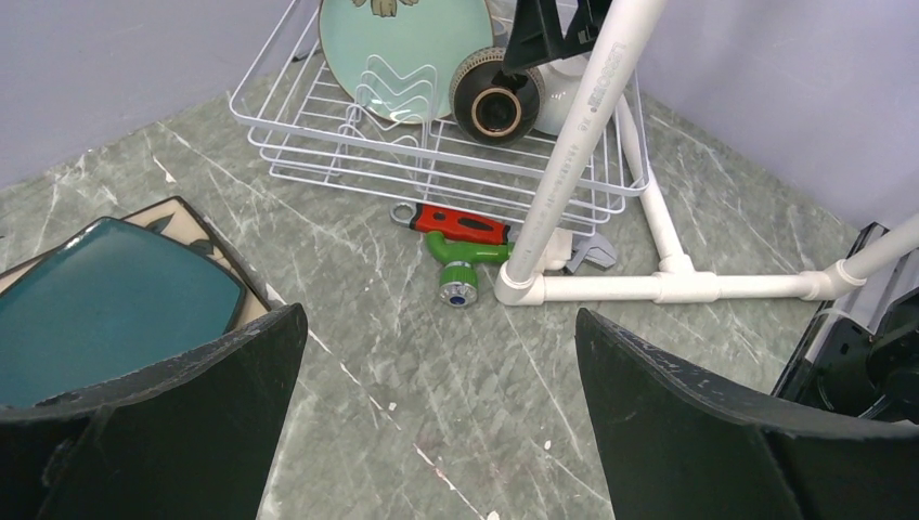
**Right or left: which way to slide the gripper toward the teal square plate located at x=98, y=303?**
Left

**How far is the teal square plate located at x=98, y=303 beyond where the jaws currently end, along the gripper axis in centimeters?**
14.3 cm

